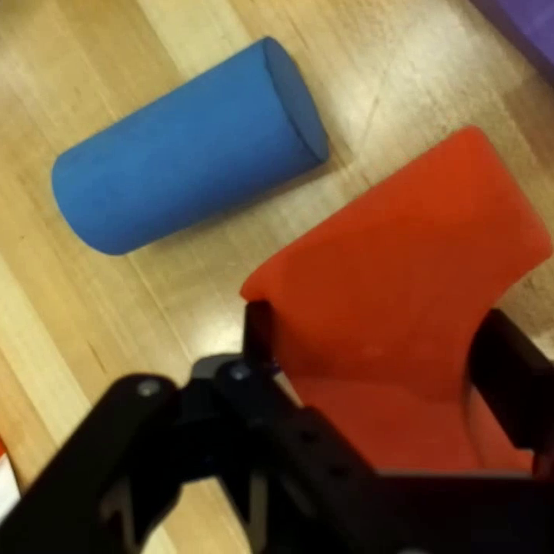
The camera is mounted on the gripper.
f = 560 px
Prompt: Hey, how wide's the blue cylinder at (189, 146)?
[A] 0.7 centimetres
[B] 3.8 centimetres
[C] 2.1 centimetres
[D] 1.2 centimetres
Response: B

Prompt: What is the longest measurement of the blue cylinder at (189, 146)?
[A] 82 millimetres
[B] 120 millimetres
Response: A

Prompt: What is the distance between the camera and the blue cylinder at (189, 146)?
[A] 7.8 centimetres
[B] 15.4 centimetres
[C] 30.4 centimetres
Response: B

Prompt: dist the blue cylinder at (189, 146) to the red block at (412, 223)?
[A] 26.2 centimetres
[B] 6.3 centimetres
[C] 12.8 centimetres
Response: B

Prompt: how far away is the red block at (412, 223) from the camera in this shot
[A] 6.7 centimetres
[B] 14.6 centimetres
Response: B

